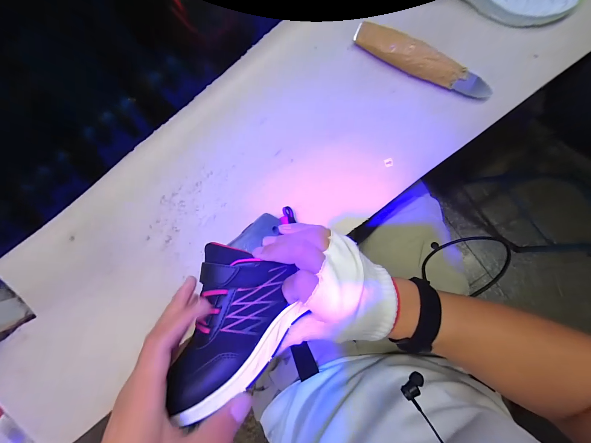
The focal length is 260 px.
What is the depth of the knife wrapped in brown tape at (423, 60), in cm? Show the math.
Edges: (357, 29), (491, 95)
Physical span ≈ 17.1 cm
Apparent span = √((491 − 357)² + (95 − 29)²) = 149 px
Distance = focal length × physical span ÷ apparent span = 260 × 17.1 ÷ 149 = 29.8 cm
